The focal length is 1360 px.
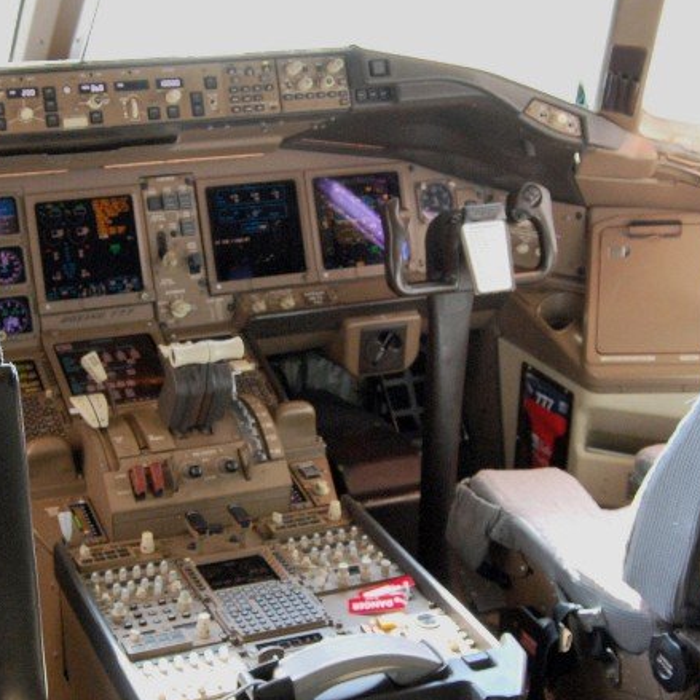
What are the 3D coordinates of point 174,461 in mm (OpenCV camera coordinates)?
(-408, 260, 3173)

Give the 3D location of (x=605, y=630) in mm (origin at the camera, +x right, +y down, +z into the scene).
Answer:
(471, 518, 2507)

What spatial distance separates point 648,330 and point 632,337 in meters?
0.05

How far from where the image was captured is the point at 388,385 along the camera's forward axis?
409 centimetres

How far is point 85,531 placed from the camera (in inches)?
121

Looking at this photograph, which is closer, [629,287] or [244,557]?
[244,557]

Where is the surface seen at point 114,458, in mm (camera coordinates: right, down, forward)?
(-547, 252, 3167)

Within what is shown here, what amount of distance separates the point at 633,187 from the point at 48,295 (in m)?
1.59

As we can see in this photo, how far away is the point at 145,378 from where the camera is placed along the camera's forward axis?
343 centimetres

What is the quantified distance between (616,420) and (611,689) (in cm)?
118

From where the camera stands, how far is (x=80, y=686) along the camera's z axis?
9.49 feet

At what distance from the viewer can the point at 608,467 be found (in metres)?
3.66

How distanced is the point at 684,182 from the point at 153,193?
4.69ft

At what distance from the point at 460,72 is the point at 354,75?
0.89ft

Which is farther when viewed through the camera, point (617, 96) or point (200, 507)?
point (617, 96)

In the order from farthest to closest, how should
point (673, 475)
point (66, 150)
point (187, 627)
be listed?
point (66, 150)
point (187, 627)
point (673, 475)

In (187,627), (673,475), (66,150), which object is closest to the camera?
(673,475)

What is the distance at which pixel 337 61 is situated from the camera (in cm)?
340

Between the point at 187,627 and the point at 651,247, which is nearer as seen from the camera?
the point at 187,627

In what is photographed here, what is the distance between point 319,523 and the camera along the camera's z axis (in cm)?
316

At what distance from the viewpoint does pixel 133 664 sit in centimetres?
254

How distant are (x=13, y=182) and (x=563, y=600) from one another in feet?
5.75

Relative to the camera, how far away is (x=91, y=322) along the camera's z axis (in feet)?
11.6
